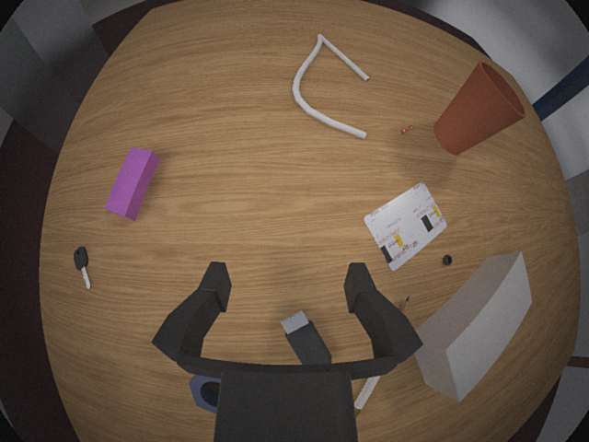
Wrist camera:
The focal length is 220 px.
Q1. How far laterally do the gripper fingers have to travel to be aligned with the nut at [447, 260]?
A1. Right by 6.3 inches.

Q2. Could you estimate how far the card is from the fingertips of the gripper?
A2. 4.9 inches.

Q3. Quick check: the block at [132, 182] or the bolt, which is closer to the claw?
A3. The block.

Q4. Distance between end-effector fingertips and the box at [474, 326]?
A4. 6.0 inches.

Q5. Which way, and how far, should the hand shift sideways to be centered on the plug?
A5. Right by 0.5 inches.

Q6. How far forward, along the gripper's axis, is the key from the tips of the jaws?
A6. 0.4 inches.

